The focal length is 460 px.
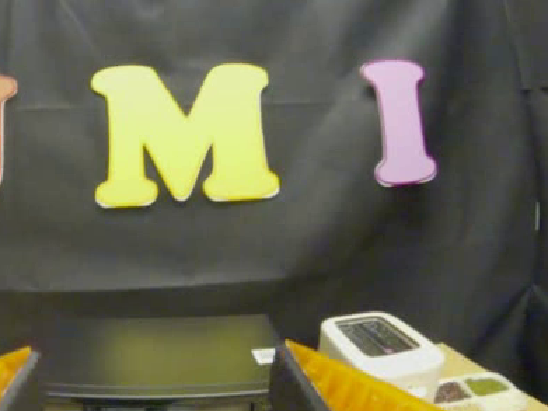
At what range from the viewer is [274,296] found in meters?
0.868

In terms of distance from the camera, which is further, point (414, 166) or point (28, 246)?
point (414, 166)

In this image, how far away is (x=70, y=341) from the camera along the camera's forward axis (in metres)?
0.507

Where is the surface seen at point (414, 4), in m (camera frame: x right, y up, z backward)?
(0.377, 0.548, -1.002)

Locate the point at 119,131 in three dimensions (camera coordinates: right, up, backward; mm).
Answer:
(-284, 160, -813)

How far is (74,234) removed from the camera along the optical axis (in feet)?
2.504

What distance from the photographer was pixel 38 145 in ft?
2.484

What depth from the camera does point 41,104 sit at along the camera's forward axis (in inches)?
30.21

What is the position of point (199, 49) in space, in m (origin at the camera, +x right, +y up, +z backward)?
(-0.139, 0.362, -0.874)

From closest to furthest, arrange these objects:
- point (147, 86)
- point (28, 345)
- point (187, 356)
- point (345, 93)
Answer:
point (187, 356), point (28, 345), point (147, 86), point (345, 93)

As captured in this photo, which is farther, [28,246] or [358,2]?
[358,2]

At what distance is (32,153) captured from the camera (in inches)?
29.60

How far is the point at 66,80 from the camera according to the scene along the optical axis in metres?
0.788

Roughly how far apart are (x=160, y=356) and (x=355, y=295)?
53.5 centimetres

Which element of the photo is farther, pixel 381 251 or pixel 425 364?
pixel 381 251

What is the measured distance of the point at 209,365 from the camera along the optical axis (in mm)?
473

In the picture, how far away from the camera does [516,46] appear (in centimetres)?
108.4

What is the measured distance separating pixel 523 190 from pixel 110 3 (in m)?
1.101

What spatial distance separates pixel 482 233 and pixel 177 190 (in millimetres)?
728

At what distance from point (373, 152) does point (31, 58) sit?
28.63 inches

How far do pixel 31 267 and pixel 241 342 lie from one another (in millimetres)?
441

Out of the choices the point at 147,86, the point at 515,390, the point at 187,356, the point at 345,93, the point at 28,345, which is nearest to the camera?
the point at 187,356

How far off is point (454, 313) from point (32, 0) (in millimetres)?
1235
